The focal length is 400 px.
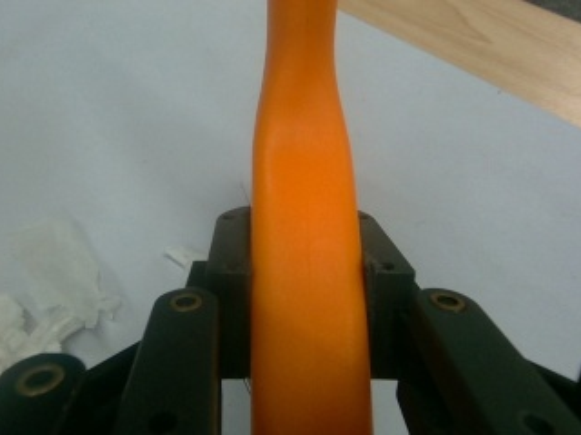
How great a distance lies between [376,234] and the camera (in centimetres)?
9.3

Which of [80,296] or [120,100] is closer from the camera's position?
[80,296]

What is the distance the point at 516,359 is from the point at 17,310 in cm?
17.8

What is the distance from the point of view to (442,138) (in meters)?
0.197

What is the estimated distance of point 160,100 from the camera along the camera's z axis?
8.01 inches

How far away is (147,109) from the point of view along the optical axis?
201 millimetres

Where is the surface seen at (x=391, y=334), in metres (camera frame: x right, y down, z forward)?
(0.020, 0.023, 0.079)

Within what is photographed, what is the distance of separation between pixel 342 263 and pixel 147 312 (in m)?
0.108

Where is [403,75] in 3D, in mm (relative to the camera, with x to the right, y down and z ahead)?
(59, -75, 214)

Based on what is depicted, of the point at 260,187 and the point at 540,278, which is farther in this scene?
the point at 540,278

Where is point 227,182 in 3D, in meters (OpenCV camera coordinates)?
(-0.030, -0.017, 0.184)

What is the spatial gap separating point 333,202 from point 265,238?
0.054 feet

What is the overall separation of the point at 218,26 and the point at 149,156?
0.310ft

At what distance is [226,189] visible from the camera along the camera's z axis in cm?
18.2

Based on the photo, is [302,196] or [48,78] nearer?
[302,196]

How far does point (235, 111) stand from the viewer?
0.201 meters

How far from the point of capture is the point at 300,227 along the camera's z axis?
0.084 metres

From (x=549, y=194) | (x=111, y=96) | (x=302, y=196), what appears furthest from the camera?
(x=111, y=96)

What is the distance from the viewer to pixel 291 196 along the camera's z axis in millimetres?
86

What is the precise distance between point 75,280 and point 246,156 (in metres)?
0.095

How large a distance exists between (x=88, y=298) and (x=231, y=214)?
0.311ft

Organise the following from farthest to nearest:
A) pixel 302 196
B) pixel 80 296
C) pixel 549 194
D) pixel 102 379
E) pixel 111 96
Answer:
1. pixel 111 96
2. pixel 549 194
3. pixel 80 296
4. pixel 302 196
5. pixel 102 379

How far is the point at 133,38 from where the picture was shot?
0.221m
